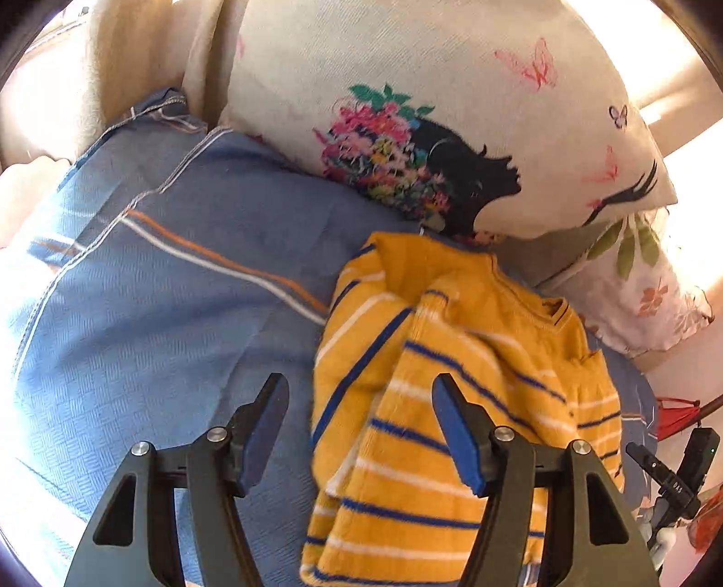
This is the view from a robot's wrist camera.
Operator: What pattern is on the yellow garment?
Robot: It has navy blue and white stripes.
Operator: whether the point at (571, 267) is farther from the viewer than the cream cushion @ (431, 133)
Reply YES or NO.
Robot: YES.
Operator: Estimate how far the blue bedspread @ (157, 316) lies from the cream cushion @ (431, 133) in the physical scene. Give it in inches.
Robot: Around 7.9 inches.
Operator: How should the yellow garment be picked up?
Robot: Pinch a fold gently and lift
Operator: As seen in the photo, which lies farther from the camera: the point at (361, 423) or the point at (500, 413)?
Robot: The point at (500, 413).
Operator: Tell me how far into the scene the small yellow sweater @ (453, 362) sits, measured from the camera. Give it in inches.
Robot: Around 5.7 inches.
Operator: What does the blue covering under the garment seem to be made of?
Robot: Woven fabric
